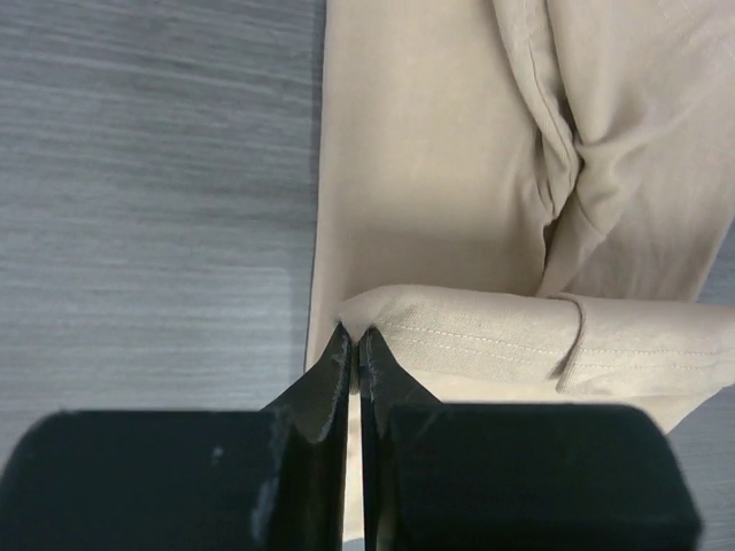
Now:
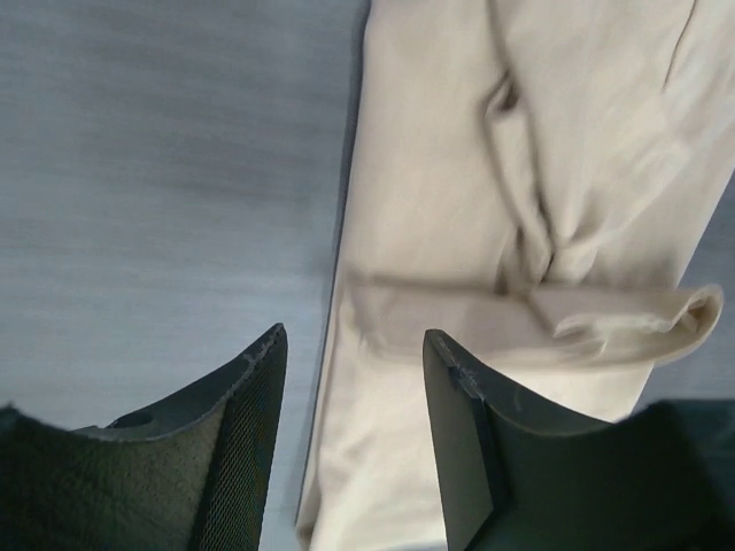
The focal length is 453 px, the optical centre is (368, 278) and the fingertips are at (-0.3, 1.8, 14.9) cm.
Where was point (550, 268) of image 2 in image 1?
[579, 178]
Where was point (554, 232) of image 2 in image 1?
[580, 134]
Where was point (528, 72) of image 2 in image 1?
out of view
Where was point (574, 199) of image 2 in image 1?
[603, 96]
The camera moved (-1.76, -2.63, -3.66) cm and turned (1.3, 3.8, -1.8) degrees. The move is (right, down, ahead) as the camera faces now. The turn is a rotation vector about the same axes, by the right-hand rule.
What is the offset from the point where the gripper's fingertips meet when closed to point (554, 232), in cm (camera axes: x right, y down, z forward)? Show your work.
Match in image 1: (580, 134)
Lens distortion: small
Corrected for the turn = (580, 134) rotated by (-1.3, -3.8, 1.8) degrees = (547, 155)
Shift in y = 155 - 232 = -77 px
Pixels from centre = 155 - 278 = -123 px
Depth = (focal length * move down - pixels from centre * move ahead) / shift = (453 * (-2.63) - (-123) * (-3.66)) / (-77) = (-1191.39 - 450.18) / (-77) = -1641.57 / (-77) = 21.3 cm
Right of the camera = (x - centre x) * depth / focal length = (554 - 368) * 21.3 / 453 = 8.7 cm
Down from the camera = (y - centre y) * depth / focal length = (232 - 278) * 21.3 / 453 = -2.2 cm
From the fingertips = (right, down, depth) - fingertips = (8.7, -2.2, 21.3) - (-0.3, 1.8, 14.9) = (9.0, -4.0, 6.4) cm
Between the fingers? no
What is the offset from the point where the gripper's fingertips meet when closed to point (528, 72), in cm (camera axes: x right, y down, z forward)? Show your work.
Match in image 1: out of view, so can't triangulate
Depth by eye ≈ 17.8 cm
Right of the camera ≈ 6.4 cm
Down from the camera ≈ -8.2 cm
From the fingertips = (right, down, depth) - fingertips = (6.4, -8.2, 17.8) - (-0.3, 1.8, 14.9) = (6.7, -10.0, 2.9) cm
Between the fingers? no
